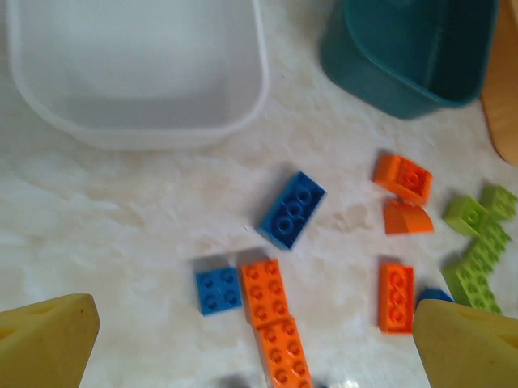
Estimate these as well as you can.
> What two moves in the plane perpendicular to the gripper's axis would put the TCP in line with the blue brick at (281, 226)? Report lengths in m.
right 0.021 m / down 0.070 m
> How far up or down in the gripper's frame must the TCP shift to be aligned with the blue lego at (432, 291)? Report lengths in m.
down 0.146 m
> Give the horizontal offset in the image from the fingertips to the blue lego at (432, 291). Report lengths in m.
right 0.173 m
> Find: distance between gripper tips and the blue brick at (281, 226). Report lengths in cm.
17.9 cm
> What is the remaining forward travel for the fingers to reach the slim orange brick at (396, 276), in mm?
170 mm
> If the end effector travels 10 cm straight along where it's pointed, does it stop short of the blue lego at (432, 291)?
yes
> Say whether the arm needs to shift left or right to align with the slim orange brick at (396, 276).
right
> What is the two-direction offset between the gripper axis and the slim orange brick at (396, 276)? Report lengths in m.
right 0.135 m / down 0.130 m
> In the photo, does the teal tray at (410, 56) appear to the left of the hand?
no
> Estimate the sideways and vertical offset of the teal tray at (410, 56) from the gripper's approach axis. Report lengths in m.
right 0.182 m / up 0.057 m
